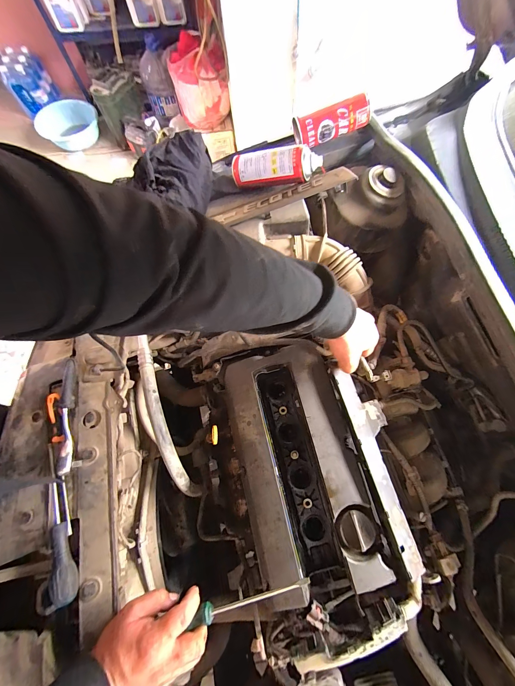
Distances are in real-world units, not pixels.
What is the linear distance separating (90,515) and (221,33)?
179.6 centimetres

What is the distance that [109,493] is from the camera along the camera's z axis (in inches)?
18.31

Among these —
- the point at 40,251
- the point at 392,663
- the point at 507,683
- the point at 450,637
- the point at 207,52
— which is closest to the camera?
the point at 40,251

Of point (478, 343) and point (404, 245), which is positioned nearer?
point (478, 343)

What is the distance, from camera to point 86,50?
1.650m

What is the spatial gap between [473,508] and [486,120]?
2.636ft

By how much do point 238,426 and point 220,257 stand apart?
34.3 centimetres

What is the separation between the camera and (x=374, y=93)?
4.427 ft

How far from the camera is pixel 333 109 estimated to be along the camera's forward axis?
0.561 meters

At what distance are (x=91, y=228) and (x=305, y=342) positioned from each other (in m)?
0.396

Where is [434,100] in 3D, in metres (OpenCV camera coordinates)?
(0.406, -0.549, 0.590)

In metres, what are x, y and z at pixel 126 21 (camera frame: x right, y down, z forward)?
(-0.702, -1.753, 1.534)

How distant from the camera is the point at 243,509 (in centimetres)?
59.4

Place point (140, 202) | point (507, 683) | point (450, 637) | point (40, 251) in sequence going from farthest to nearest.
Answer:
point (450, 637), point (507, 683), point (140, 202), point (40, 251)

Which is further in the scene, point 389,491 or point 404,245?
point 404,245

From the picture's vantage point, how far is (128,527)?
53.2 centimetres

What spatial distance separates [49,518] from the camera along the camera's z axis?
454 mm

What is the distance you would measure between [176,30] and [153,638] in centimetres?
234.2

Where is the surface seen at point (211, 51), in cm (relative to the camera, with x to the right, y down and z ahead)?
(-20.8, -138.8, 131.0)

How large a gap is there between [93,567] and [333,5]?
182.4 centimetres

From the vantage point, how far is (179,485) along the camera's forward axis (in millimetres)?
513

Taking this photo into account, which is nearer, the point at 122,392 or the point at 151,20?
the point at 122,392

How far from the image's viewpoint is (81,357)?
21.61 inches
